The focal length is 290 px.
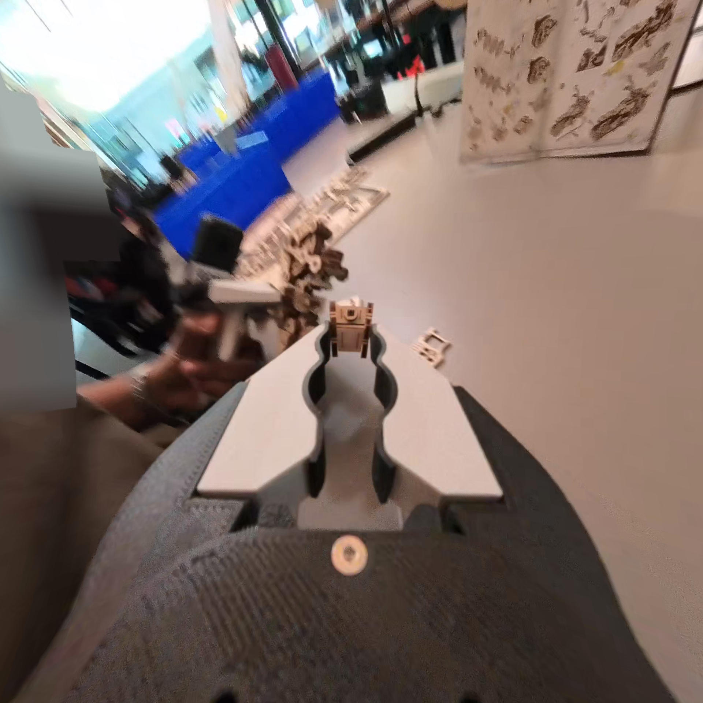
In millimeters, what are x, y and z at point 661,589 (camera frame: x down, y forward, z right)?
(90, 111, 117)

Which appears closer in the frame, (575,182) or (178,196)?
(575,182)

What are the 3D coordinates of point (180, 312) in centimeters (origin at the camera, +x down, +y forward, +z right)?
(-3.7, 28.4, -16.4)

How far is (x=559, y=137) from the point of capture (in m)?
0.279

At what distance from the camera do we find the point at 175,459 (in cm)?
7.0

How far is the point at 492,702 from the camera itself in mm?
37

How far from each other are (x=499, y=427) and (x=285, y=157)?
996mm

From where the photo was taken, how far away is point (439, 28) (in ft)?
6.135

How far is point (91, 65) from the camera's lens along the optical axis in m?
3.780

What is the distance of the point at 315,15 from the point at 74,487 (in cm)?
549.7

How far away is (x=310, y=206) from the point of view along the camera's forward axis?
53.1 cm

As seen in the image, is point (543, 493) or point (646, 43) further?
point (646, 43)

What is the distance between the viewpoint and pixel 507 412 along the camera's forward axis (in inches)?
6.87

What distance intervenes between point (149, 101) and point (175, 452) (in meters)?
5.981

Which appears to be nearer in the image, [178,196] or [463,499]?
[463,499]

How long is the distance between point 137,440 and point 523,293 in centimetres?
34.4

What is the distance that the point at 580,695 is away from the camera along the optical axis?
3.7 cm

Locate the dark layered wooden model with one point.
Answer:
(309,273)
